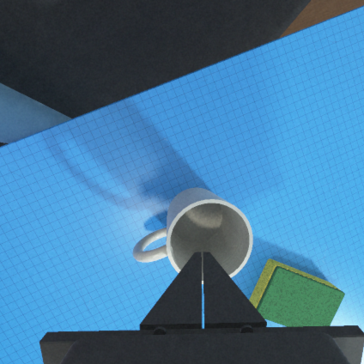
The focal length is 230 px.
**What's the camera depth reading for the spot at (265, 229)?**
30.2 cm.

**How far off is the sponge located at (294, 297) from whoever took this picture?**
27.8 cm.

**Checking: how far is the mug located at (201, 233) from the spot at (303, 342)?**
21.9 cm.

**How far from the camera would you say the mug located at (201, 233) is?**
29.4 cm.

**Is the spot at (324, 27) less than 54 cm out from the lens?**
Yes.

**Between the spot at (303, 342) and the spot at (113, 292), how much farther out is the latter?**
22.1 cm.

